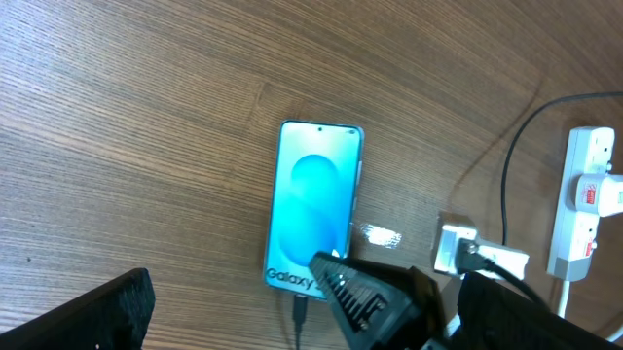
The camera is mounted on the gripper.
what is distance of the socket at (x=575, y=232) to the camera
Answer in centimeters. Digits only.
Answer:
40.6
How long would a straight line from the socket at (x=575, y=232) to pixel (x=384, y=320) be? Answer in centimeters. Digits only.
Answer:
34.5
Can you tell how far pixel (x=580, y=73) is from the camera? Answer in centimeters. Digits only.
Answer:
39.4
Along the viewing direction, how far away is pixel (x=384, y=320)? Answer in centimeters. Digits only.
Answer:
22.3
